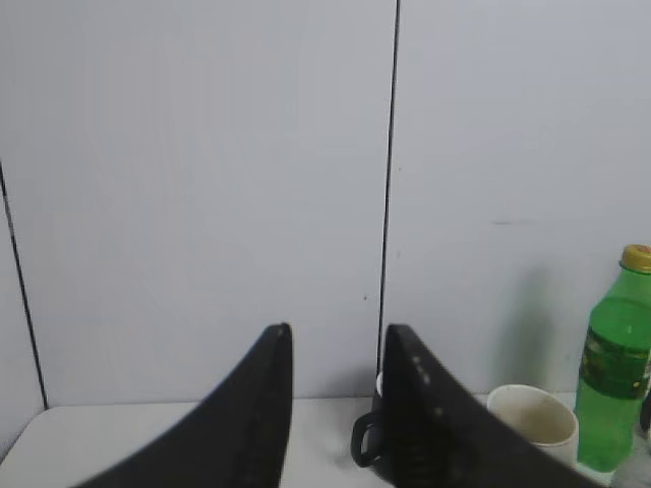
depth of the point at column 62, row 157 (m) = 0.51
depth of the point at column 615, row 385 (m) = 0.50
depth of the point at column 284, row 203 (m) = 0.54
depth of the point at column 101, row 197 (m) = 0.52
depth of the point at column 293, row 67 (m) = 0.49
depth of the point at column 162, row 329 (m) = 0.57
